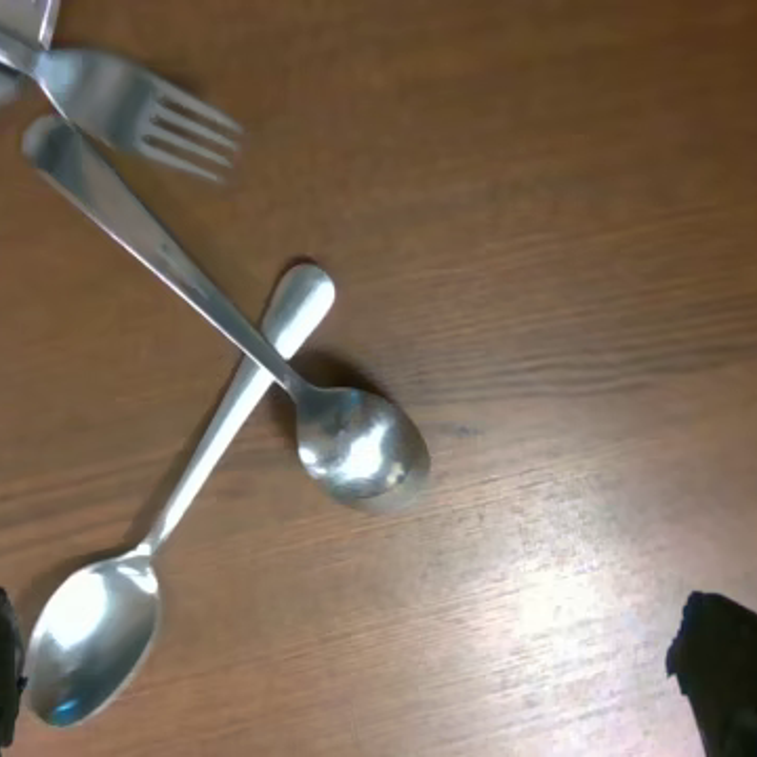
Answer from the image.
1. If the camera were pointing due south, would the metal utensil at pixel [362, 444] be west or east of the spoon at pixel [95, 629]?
west
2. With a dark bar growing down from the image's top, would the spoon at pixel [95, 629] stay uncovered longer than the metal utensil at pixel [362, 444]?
yes
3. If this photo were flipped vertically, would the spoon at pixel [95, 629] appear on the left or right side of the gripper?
left
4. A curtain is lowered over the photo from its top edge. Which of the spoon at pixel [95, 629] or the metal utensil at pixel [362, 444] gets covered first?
the metal utensil
